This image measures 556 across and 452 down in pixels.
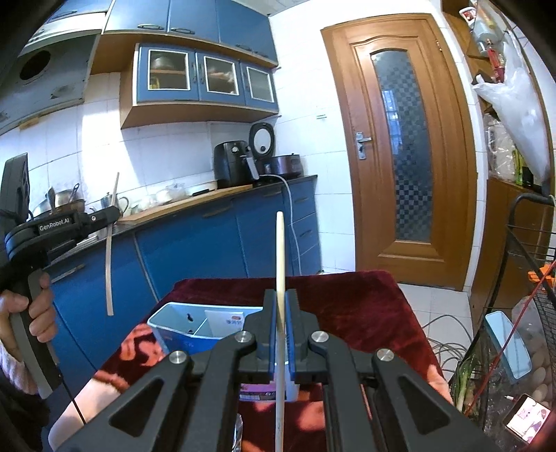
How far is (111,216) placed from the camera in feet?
0.60

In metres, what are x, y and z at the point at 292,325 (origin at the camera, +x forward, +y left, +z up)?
(0.088, -0.006, -0.037)

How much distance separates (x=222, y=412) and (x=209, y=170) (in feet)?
4.93

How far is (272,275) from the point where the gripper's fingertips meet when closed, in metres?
1.10

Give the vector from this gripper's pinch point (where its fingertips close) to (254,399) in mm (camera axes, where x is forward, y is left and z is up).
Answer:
(90, 32, -167)

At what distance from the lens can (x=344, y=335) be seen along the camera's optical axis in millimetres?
313

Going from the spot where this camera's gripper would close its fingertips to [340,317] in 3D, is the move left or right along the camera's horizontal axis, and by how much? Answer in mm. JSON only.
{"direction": "right", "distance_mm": 110}

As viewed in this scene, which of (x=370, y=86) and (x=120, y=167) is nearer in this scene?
(x=120, y=167)

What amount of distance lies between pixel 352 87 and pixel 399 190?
73.3 cm

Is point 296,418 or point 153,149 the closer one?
point 296,418

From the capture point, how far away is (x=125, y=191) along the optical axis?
36.62 inches

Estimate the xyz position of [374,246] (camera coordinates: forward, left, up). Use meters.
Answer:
(1.374, -0.664, -0.034)

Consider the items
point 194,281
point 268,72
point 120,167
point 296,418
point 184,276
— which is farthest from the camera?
point 268,72

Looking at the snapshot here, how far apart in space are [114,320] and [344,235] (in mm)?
1474

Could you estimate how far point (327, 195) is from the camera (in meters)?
1.48

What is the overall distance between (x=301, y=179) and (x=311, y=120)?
46.5 cm

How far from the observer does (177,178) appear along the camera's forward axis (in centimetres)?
118.5

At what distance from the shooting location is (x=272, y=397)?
21.6 centimetres

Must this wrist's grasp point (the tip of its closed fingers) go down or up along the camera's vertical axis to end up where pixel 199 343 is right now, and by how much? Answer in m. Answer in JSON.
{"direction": "down", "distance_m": 0.072}

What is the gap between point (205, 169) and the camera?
1.34 metres

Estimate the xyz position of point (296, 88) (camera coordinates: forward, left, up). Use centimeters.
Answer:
(128.5, -13.3, 113.3)

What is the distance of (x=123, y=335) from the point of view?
559mm

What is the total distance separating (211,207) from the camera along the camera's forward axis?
33.33 inches

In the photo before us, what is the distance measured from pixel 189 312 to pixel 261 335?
236mm

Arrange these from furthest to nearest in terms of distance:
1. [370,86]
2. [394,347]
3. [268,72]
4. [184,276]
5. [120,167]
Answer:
[268,72], [370,86], [120,167], [184,276], [394,347]

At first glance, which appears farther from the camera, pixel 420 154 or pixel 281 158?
pixel 281 158

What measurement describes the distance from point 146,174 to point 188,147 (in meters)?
0.35
